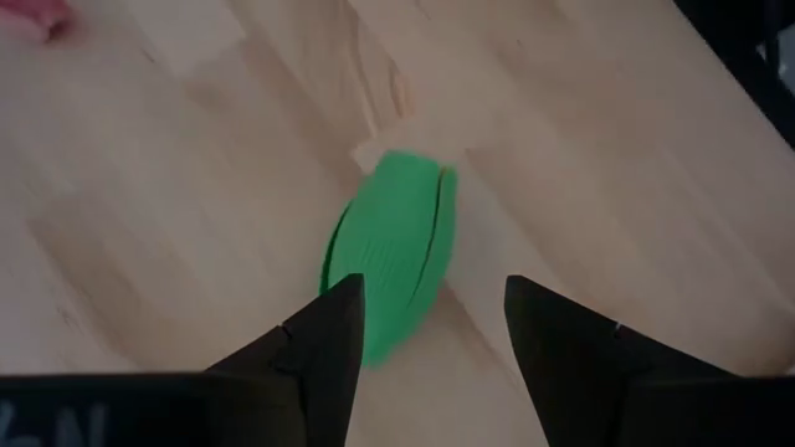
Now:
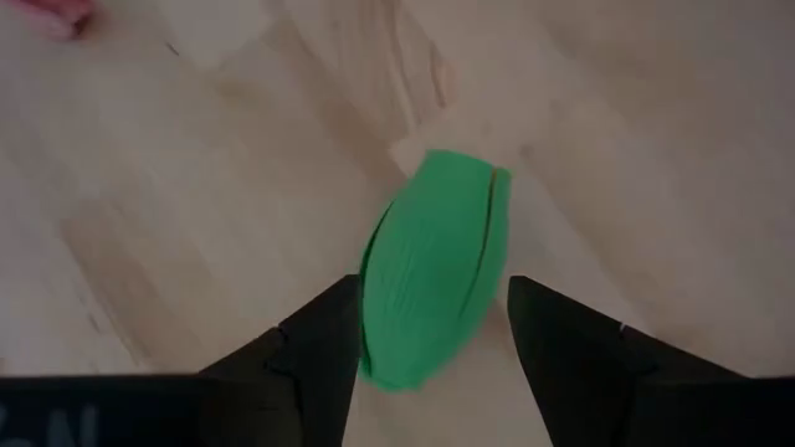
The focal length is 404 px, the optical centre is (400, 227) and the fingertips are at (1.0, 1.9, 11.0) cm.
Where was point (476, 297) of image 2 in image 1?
[425, 284]
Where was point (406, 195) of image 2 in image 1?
[368, 189]
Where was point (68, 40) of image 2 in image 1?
[44, 43]
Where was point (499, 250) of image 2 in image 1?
[446, 241]
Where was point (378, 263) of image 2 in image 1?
[340, 256]
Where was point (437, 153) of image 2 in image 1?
[394, 154]
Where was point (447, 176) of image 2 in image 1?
[405, 173]
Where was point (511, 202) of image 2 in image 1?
[458, 198]
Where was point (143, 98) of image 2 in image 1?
[119, 101]
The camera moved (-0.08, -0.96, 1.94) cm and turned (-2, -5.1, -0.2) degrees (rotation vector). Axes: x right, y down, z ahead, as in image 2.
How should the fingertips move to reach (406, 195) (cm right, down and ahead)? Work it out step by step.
Match in image 1: (368, 189)
Lens distortion: small
Corrected for the turn = (368, 189) rotated by (2, 5.1, 0.2) degrees = (404, 175)
Parallax in y = 175 − 195 = -20 px
Pixels from centre = 175 − 227 = -52 px
Depth = (focal length × move down − pixels from centre × move ahead) ÷ parallax = (404 × (-0.96) − (-52) × 1.94) ÷ (-20) = (-387.84 − (-100.88)) ÷ (-20) = -286.96 ÷ (-20) = 14.3 cm
Right of the camera = (x − centre x) × depth ÷ focal length = (406 − 400) × 14.3 ÷ 404 = 0.2 cm
Down from the camera = (y − centre y) × depth ÷ focal length = (195 − 227) × 14.3 ÷ 404 = -1.1 cm
Offset = (right, down, depth) − fingertips = (0.2, -1.1, 14.3) − (1.0, 1.9, 11.0) = (-0.8, -3.0, 3.3) cm
Between the fingers? no
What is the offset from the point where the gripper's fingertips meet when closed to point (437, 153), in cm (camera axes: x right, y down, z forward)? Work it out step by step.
Match in image 1: (394, 154)
Lens distortion: small
Corrected for the turn = (394, 154) rotated by (2, 5.1, 0.2) degrees = (430, 139)
Parallax in y = 139 − 153 = -14 px
Pixels from centre = 139 − 227 = -88 px
Depth = (focal length × move down − pixels from centre × move ahead) ÷ parallax = (404 × (-0.96) − (-88) × 1.94) ÷ (-14) = (-387.84 − (-170.72)) ÷ (-14) = -217.12 ÷ (-14) = 15.5 cm
Right of the camera = (x − centre x) × depth ÷ focal length = (437 − 400) × 15.5 ÷ 404 = 1.4 cm
Down from the camera = (y − centre y) × depth ÷ focal length = (153 − 227) × 15.5 ÷ 404 = -2.8 cm
Offset = (right, down, depth) − fingertips = (1.4, -2.8, 15.5) − (1.0, 1.9, 11.0) = (0.4, -4.7, 4.5) cm
Between the fingers? no
